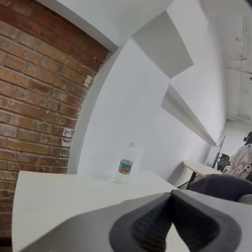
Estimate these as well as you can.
Query: Quick one: depth of point (67, 109)?
Result: 60.4 cm.
Query: Estimate, in the real 3D scene, the distance from point (71, 169) to point (185, 187).
Result: 257.7 cm.
Query: Between point (172, 111) and point (175, 87), which is at greater depth?
Result: Point (172, 111).
Query: how about point (132, 117), is it farther than 150 cm from the camera
Reply YES or NO.
Result: NO.
Query: In terms of depth, which comes first from the camera: point (130, 99) or point (185, 187)?
Result: Point (130, 99).
Query: Judge whether point (71, 169) lies more than 38 cm away from the camera. Reply YES or NO.
Result: YES.
